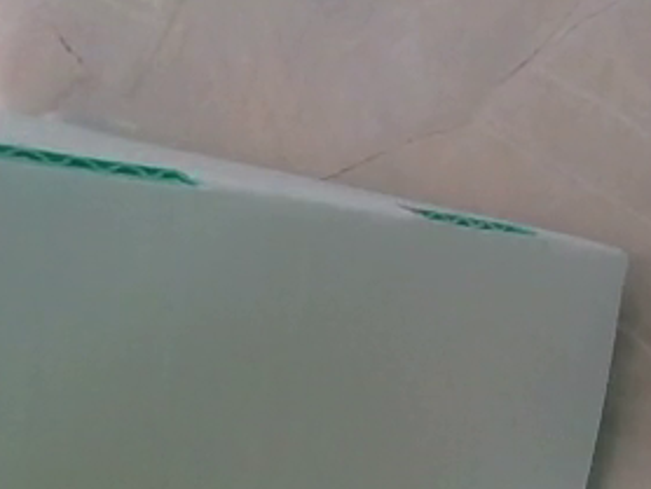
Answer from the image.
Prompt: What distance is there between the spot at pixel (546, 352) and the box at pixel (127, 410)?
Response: approx. 2.2 inches

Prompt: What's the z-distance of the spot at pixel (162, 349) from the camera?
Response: approx. 3.0 inches

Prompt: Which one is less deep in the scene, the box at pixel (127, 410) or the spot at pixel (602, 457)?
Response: the box at pixel (127, 410)

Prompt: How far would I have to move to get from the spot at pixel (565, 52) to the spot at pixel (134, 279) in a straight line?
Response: approx. 3.5 inches

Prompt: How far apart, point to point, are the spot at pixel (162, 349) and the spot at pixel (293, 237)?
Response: approx. 0.6 inches

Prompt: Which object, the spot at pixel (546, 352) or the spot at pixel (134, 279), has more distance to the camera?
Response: the spot at pixel (546, 352)

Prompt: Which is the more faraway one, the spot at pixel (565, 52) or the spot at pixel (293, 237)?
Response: the spot at pixel (565, 52)

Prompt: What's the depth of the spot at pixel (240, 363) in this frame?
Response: approx. 3.2 inches

